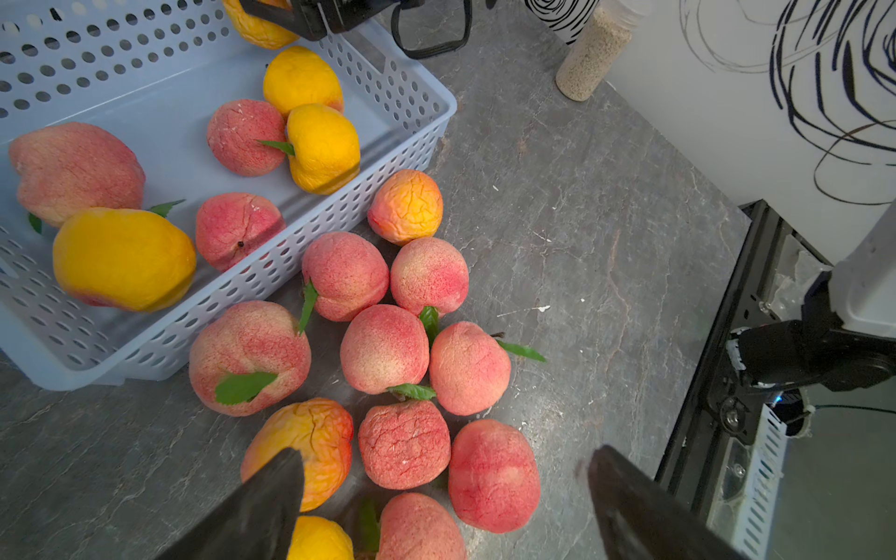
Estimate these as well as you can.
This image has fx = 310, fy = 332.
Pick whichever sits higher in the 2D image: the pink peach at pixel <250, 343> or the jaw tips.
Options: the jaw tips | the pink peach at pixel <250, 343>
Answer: the pink peach at pixel <250, 343>
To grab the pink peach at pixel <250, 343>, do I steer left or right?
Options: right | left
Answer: left
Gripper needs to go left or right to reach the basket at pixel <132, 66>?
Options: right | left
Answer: left
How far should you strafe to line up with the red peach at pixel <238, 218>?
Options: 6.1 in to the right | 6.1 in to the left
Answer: 6.1 in to the left
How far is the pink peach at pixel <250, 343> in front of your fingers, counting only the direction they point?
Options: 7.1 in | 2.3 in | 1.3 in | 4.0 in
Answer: 4.0 in
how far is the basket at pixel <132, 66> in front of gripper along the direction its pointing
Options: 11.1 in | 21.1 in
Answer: 11.1 in
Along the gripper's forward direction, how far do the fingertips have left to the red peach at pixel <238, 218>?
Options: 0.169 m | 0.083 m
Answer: 0.169 m
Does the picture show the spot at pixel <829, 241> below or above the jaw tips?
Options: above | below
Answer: above
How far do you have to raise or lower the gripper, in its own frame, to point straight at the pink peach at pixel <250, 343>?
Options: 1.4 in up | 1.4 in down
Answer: 1.4 in down
